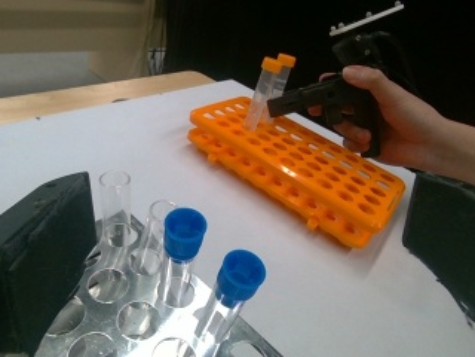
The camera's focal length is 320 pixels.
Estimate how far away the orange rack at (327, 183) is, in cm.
34.2
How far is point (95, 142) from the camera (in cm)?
37.8
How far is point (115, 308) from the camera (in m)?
0.15
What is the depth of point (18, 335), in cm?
6.0
